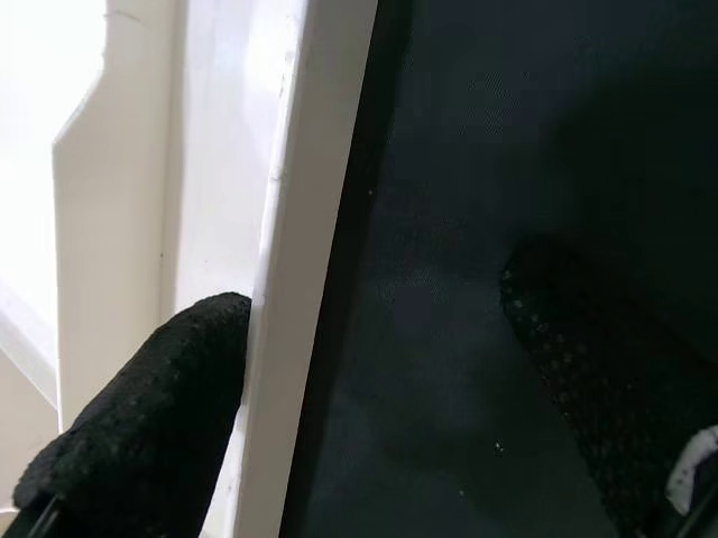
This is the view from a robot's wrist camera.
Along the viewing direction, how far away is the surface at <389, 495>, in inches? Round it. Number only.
6
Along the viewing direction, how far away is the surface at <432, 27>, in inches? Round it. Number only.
4
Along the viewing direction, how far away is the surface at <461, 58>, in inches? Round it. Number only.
4
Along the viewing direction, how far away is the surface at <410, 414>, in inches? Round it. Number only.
5
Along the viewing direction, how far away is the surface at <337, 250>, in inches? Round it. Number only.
5
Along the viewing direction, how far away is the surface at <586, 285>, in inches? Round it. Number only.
3
